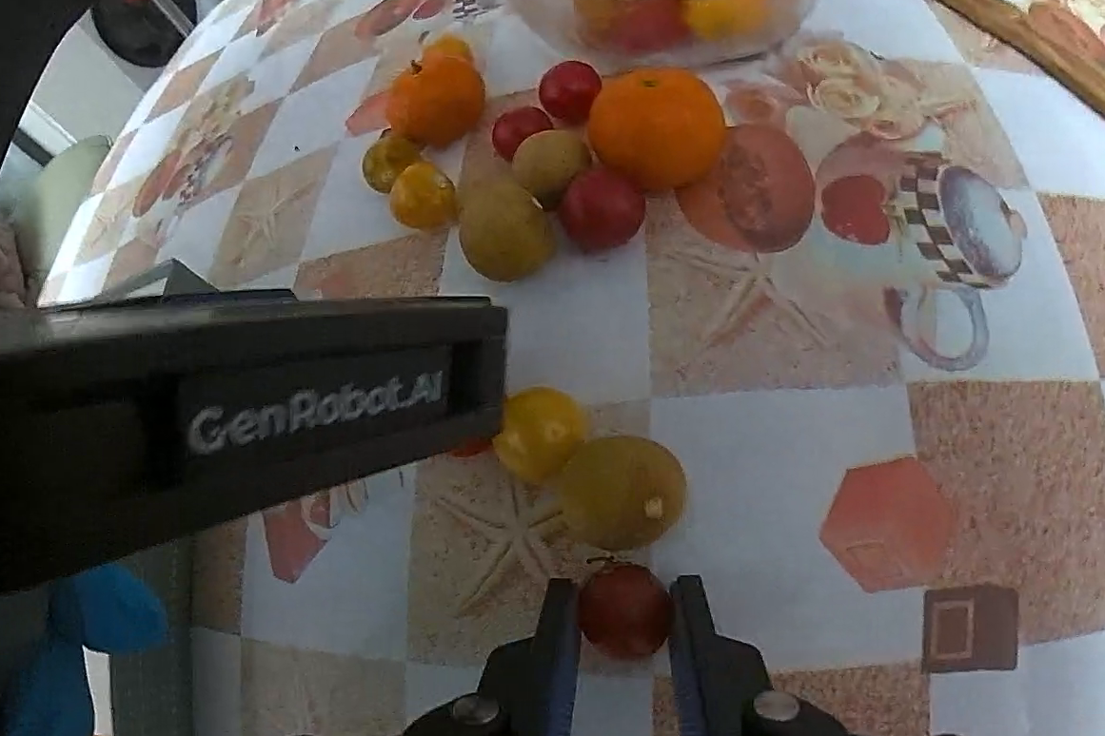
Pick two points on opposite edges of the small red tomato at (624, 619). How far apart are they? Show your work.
Physical span ≈ 2.2 cm
Opposite edges: (620, 661), (630, 562)
Span in the image = √((630 − 620)² + (661 − 562)²) = 100 px
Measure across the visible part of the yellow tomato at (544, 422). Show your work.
Physical span ≈ 2.2 cm
Opposite edges: (503, 464), (571, 396)
Span in the image = √((571 − 503)² + (464 − 396)²) = 96 px
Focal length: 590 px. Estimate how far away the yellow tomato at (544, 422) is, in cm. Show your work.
Distance = focal length × physical span ÷ span in the image = 590 × 2.2 ÷ 96 = 13.5 cm
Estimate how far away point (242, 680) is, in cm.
14.5
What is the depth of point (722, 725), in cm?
7.8
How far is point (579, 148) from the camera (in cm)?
15.1
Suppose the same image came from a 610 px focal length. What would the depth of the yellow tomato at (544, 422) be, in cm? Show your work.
Distance = focal length × physical span ÷ span in the image = 610 × 2.2 ÷ 96 = 14.0 cm
